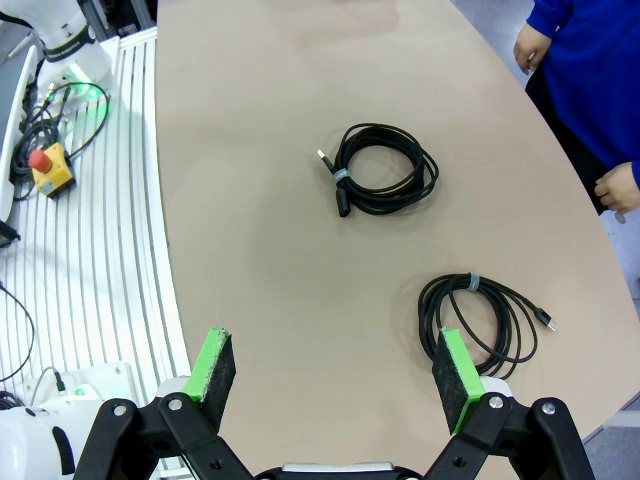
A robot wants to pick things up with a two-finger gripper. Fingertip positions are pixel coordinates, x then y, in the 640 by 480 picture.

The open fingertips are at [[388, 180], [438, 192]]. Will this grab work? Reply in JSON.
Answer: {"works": true}

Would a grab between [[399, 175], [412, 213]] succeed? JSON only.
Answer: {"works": true}

